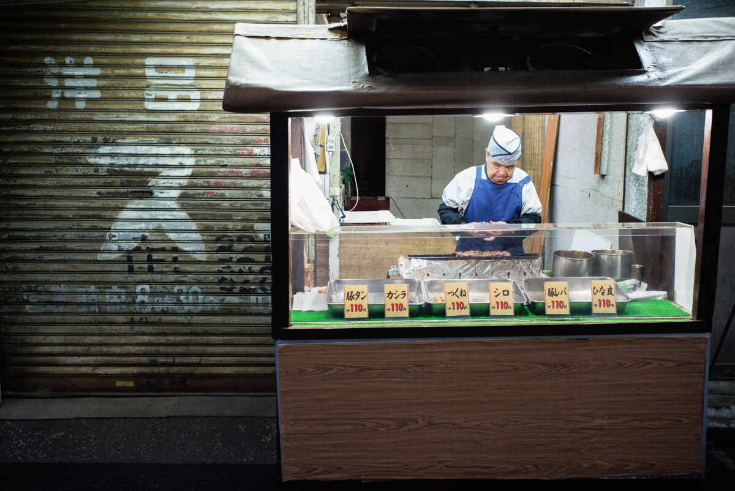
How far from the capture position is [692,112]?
503cm

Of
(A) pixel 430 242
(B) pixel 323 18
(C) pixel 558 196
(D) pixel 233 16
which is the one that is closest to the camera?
(A) pixel 430 242

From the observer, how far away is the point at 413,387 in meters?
3.38

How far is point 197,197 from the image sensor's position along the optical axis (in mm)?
5227

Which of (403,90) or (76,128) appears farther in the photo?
(76,128)

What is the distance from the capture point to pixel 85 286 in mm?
5332

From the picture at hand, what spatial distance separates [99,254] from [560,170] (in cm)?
601

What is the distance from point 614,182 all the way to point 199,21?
4.24m

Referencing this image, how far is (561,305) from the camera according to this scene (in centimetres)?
343

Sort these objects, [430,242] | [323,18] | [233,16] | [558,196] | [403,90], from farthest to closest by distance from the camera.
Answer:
[558,196]
[323,18]
[233,16]
[430,242]
[403,90]

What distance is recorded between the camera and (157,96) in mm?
5121

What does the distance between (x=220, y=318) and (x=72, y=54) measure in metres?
2.58

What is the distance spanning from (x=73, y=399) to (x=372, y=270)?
11.0 feet

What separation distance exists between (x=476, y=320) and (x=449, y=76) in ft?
4.44

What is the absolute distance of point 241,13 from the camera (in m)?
5.07

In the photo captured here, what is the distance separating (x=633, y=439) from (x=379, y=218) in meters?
3.81

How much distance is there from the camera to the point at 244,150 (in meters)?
5.18

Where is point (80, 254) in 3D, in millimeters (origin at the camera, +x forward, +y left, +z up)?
(5293, 2525, -78)

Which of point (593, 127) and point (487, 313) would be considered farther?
point (593, 127)

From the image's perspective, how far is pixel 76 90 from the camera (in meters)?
5.11

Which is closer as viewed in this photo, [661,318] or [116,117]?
[661,318]

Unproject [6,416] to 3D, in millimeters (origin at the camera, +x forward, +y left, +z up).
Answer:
(5113, 3069, -1450)

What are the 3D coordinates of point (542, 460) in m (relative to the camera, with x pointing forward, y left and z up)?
(3.45, -1.00, -1.23)
